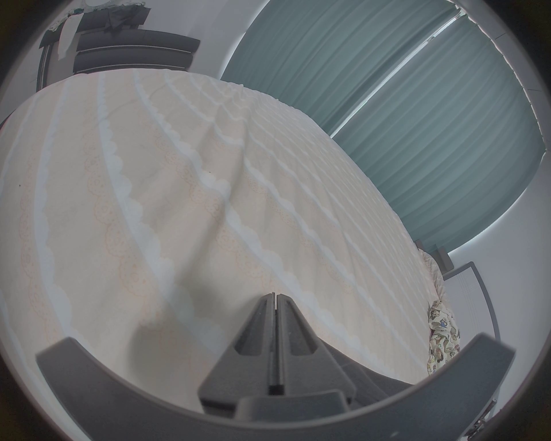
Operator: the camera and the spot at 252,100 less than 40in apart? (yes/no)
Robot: Yes
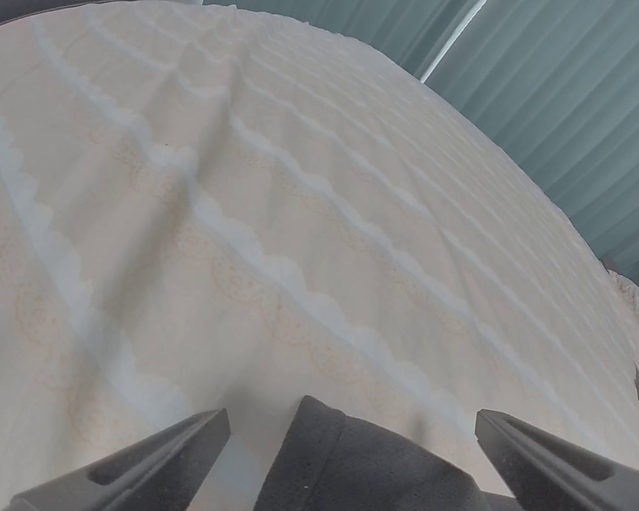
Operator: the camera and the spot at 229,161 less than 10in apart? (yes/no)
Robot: Yes
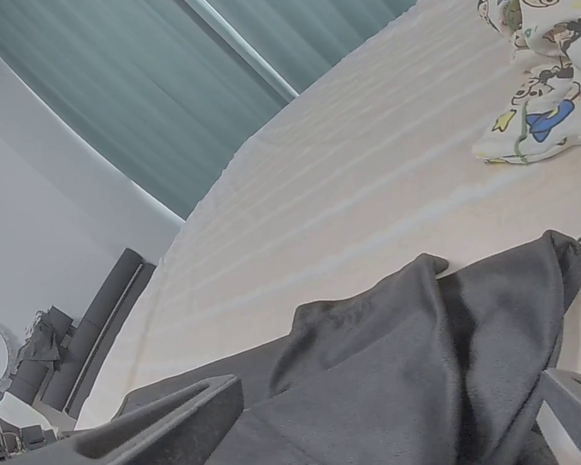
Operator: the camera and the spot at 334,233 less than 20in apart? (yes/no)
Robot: Yes
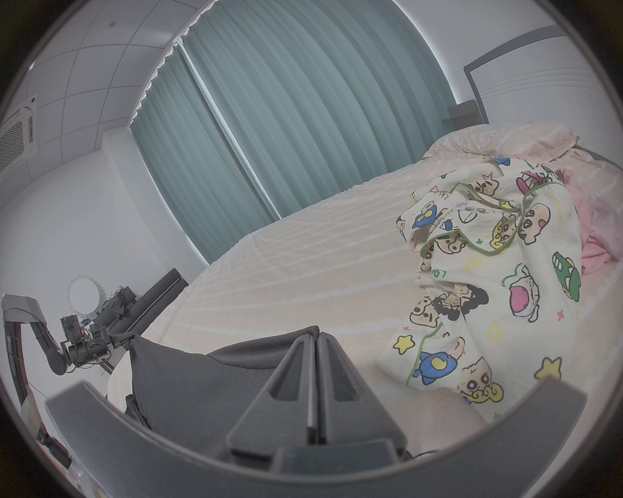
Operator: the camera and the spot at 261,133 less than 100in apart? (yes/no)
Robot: Yes
